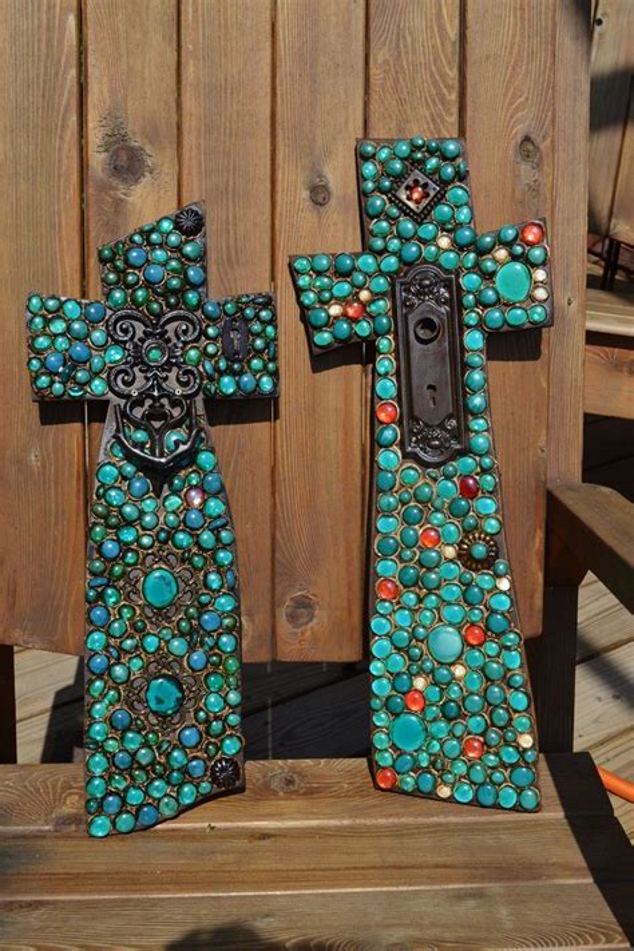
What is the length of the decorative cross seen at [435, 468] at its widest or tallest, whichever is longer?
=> 0.60 m
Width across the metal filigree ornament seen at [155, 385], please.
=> 0.08 m
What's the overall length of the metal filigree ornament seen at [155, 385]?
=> 0.13 m
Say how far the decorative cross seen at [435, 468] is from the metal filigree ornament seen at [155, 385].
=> 0.26 m
